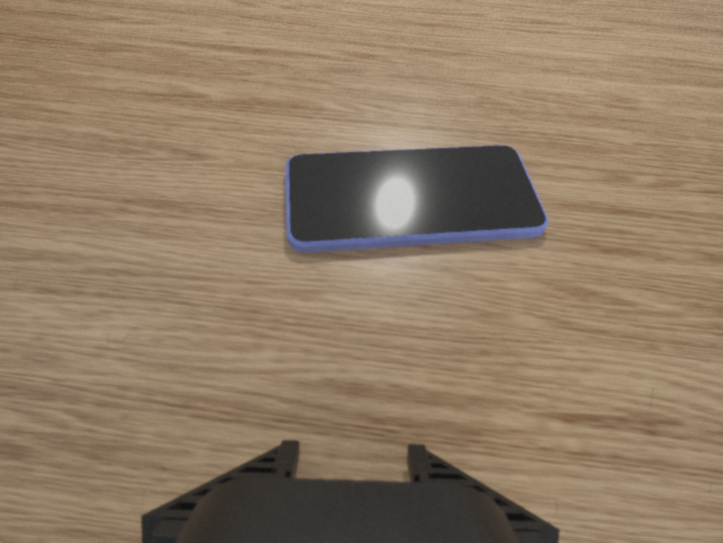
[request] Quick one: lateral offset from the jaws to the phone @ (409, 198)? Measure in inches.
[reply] For the phone @ (409, 198): 1.2 in right.
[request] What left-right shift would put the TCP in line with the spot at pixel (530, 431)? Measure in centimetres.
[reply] Roughly 7.4 cm right for the spot at pixel (530, 431).
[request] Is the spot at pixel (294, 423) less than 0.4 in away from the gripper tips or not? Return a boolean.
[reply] False
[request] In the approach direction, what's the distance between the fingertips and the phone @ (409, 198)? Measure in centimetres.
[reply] Approx. 8.4 cm.
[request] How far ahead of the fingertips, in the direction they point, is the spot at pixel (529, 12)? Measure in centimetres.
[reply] 24.4 cm or so.
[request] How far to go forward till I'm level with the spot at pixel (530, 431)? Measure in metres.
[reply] About 0.012 m along the axis.
